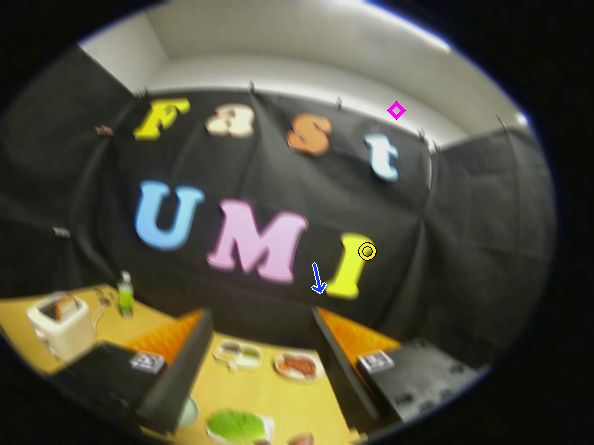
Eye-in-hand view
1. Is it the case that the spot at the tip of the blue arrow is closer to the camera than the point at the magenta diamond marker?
yep
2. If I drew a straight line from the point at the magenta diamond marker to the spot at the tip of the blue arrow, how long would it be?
52.6 in
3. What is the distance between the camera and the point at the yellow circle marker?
33.1 in
